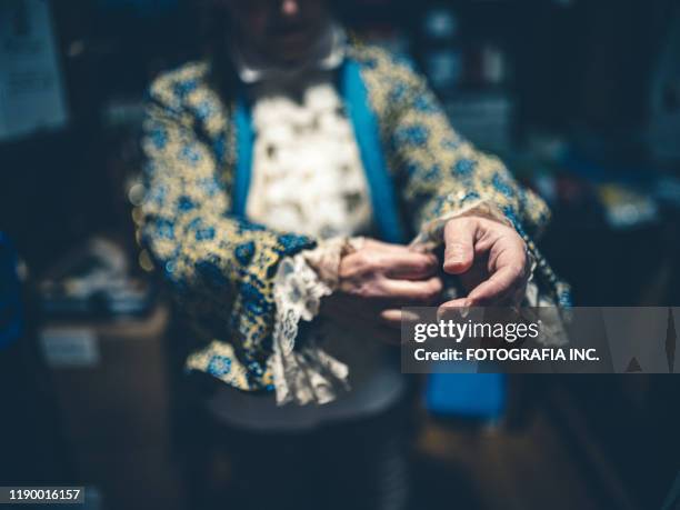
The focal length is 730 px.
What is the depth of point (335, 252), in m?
0.784
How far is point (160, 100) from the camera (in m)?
0.978
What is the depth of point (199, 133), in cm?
97.0
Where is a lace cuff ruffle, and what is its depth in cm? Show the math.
Pixel: (305, 305)
Opposite edges: (302, 405), (313, 249)
Span in the image = sqrt((313 - 302)^2 + (405 - 249)^2) = 156 px
Real span ≈ 16.7 cm
Distance from the camera = focal length * real span / span in the image = 730 * 16.7 / 156 = 78.1 cm
